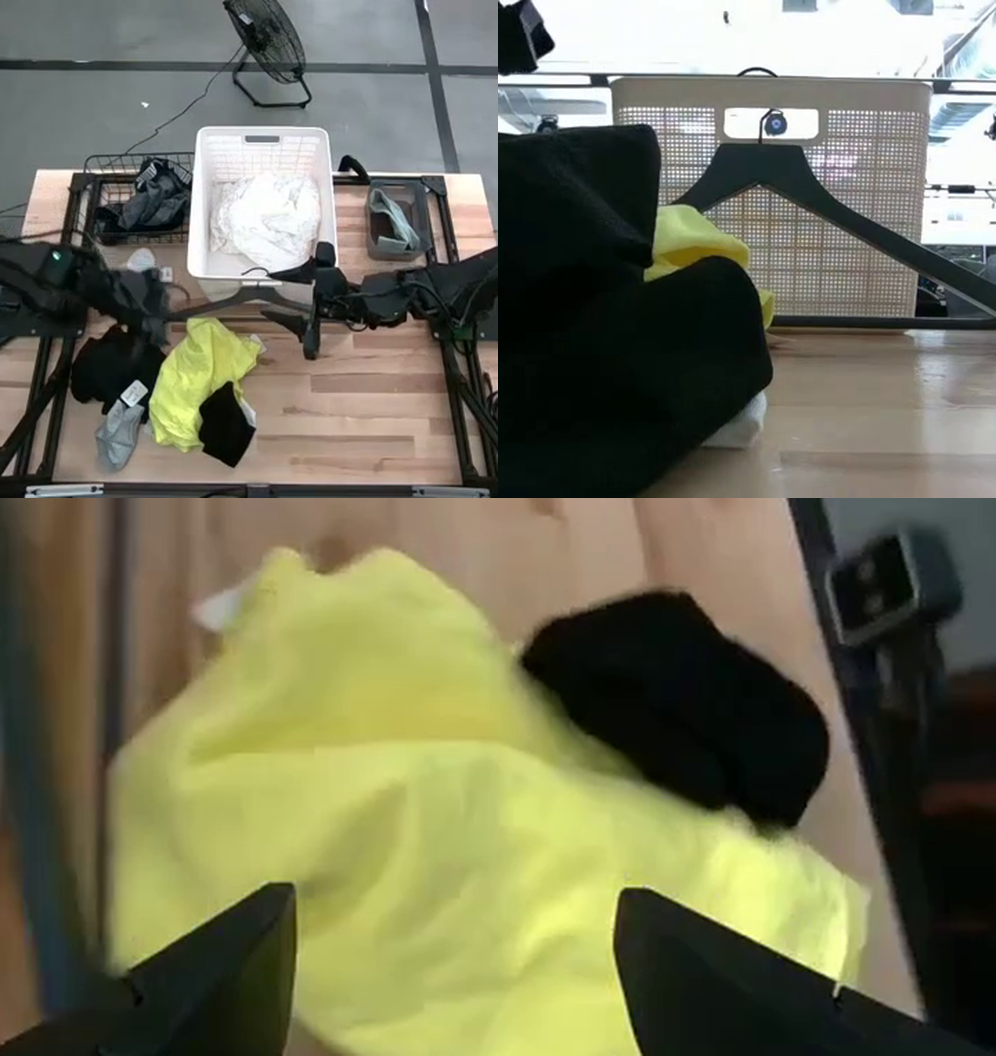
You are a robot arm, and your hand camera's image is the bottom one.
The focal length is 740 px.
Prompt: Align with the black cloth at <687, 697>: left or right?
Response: right

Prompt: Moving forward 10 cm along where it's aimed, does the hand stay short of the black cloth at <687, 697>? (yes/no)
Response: yes

